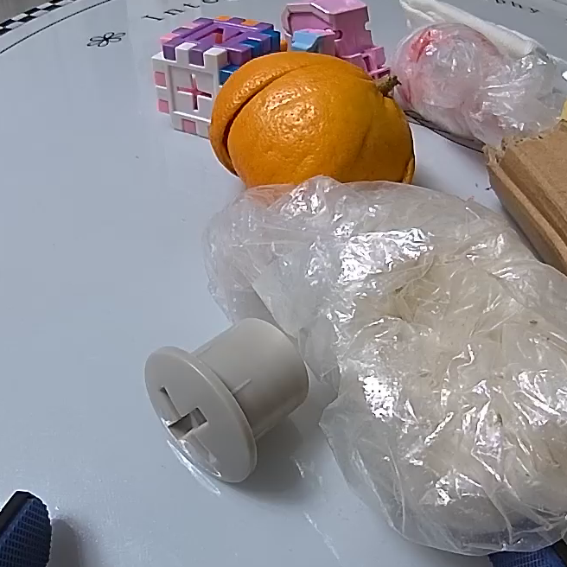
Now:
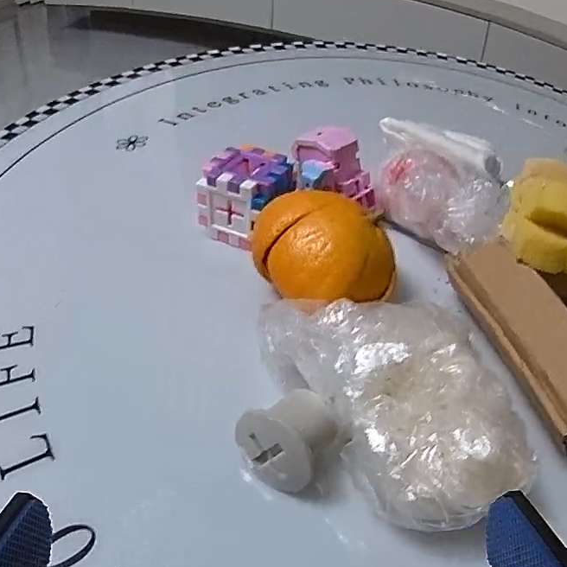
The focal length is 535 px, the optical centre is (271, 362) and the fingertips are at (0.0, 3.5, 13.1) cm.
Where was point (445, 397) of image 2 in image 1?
[496, 317]
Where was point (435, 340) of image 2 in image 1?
[471, 229]
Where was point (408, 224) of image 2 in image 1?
[435, 113]
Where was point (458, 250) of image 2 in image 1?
[502, 138]
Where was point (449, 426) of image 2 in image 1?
[509, 368]
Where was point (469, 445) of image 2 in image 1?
[549, 399]
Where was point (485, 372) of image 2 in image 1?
[558, 280]
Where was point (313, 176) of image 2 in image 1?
[305, 45]
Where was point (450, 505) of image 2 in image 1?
[517, 510]
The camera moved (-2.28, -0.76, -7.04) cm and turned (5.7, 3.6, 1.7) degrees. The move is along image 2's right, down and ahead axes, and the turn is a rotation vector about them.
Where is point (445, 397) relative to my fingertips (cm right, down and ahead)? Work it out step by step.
In image 1: (496, 317)
Lens distortion: too large to triangulate
Depth ≈ 16.3 cm
Right of the camera ≈ 5.5 cm
Down from the camera ≈ 1.1 cm
From the fingertips = (right, down, depth) − fingertips = (5.5, 1.1, 16.3) − (0.0, 3.5, 13.1) = (5.5, -2.4, 3.2) cm
Would the fingertips close on that exact spot? no
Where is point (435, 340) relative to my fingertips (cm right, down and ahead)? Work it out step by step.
In image 1: (471, 229)
Lens distortion: too large to triangulate
Depth ≈ 17.3 cm
Right of the camera ≈ 5.5 cm
Down from the camera ≈ -0.8 cm
From the fingertips = (right, down, depth) − fingertips = (5.5, -0.8, 17.3) − (0.0, 3.5, 13.1) = (5.5, -4.3, 4.2) cm
Would the fingertips close on that exact spot? no
